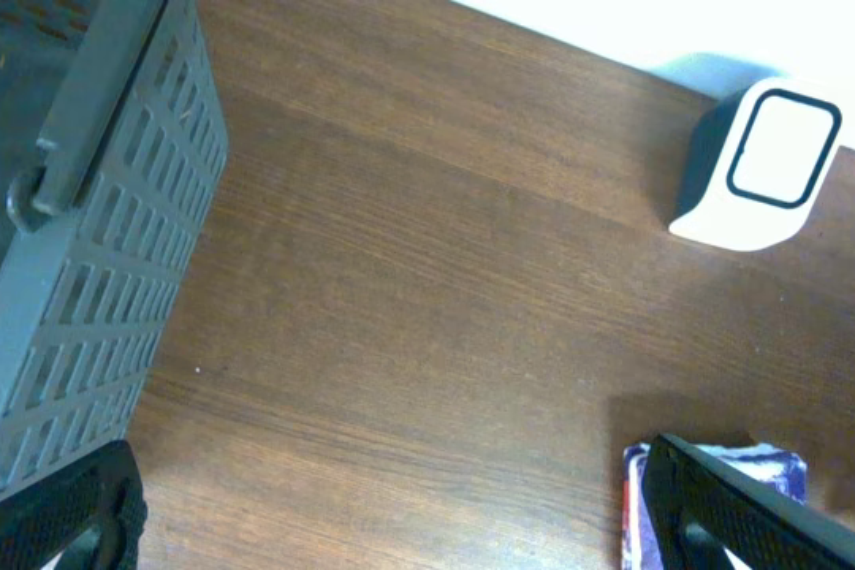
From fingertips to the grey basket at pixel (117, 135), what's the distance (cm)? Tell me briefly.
The grey basket lies roughly 17.2 centimetres from the fingertips.

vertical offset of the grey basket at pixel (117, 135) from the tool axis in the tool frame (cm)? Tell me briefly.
Go 3.8 centimetres up.

